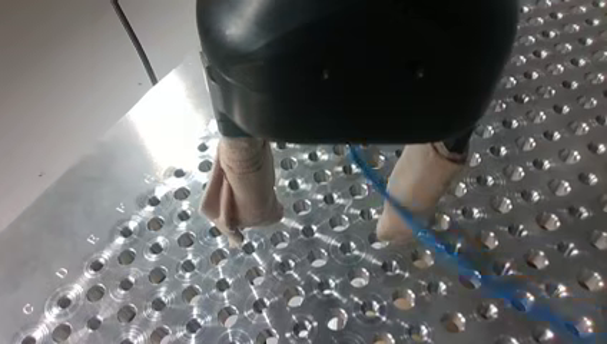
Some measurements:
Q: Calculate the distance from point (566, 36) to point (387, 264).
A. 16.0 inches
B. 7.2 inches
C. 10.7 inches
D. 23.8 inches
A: B.
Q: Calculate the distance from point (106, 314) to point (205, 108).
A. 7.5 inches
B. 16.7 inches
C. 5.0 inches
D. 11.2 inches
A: C.
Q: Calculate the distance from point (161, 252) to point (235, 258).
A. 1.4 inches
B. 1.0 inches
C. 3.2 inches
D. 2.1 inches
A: A.
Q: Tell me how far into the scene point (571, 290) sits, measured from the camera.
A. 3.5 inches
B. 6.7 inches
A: B.
